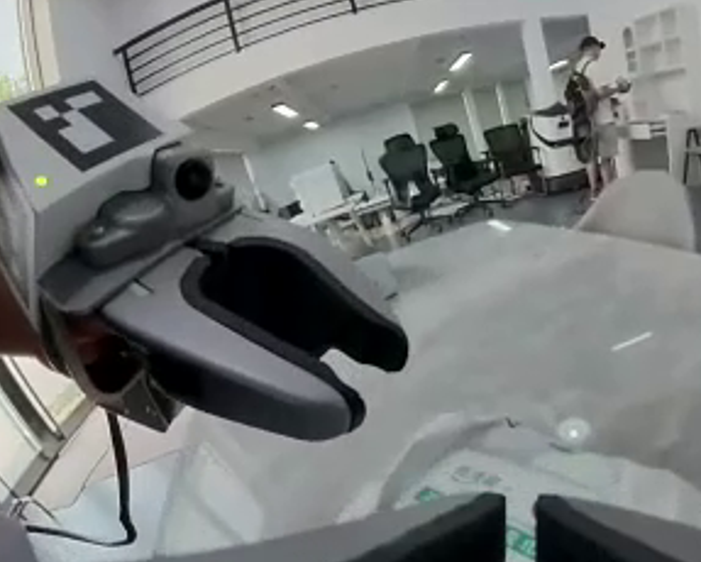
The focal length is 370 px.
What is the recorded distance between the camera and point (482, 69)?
5.367m

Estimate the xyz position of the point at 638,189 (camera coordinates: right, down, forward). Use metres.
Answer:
(0.584, -0.217, 0.606)

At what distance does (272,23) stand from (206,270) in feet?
18.775

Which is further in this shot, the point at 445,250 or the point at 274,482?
the point at 445,250

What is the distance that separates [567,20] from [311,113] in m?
4.241

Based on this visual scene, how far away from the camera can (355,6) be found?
4476 millimetres

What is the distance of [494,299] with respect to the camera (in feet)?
1.555

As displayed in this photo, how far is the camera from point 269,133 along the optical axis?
6647mm

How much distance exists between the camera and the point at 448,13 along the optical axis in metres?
4.290

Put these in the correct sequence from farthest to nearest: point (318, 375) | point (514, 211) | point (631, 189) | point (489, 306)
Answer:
1. point (514, 211)
2. point (631, 189)
3. point (489, 306)
4. point (318, 375)

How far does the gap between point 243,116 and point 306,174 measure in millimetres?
4260

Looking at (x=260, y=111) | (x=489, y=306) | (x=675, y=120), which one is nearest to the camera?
(x=489, y=306)

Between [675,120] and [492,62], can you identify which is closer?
[675,120]

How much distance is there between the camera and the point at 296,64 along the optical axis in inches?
187.48

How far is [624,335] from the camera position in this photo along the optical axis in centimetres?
28.2

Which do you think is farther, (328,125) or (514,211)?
(328,125)

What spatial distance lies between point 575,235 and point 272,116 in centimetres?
661.7

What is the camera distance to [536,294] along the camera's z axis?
43.7 centimetres

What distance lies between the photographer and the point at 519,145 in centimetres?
427.2

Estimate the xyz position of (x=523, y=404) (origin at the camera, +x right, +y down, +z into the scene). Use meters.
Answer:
(0.136, 0.104, 0.270)

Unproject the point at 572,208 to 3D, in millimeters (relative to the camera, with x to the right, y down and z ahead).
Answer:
(2250, -825, 3360)

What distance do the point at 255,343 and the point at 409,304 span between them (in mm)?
452

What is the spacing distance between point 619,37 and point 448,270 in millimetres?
5078
